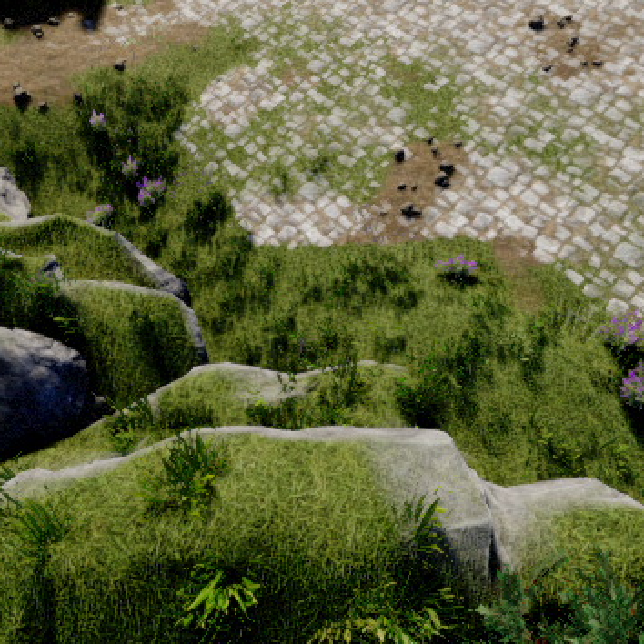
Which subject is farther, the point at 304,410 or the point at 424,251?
the point at 424,251

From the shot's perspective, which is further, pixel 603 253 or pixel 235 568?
pixel 603 253

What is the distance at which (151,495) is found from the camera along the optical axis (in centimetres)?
662

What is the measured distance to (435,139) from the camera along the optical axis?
12.4m

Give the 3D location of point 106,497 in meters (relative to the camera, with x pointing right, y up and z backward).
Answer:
(-2.38, -1.87, -6.65)

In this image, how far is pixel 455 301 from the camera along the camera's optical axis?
413 inches

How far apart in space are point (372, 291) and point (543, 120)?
540 centimetres

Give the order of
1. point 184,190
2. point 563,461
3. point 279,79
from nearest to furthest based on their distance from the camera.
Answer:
point 563,461
point 184,190
point 279,79

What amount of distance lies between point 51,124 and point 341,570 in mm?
12166

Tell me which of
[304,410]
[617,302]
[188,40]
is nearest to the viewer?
[304,410]

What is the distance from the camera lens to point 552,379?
31.6 ft

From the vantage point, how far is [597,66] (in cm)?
1252

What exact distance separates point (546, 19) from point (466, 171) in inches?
196

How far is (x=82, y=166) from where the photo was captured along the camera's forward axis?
1314 cm

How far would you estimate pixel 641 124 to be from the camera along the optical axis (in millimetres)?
11760

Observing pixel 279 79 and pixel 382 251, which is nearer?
pixel 382 251

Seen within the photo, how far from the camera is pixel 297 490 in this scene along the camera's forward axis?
6665mm

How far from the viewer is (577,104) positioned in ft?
40.0

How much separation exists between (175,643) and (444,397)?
5301 millimetres

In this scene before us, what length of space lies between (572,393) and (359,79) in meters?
8.54

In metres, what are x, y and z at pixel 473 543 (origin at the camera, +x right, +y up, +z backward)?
(1.55, -2.21, -6.59)

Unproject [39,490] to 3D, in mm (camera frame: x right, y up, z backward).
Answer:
(-3258, -1872, -6901)

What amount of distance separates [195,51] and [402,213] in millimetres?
7873
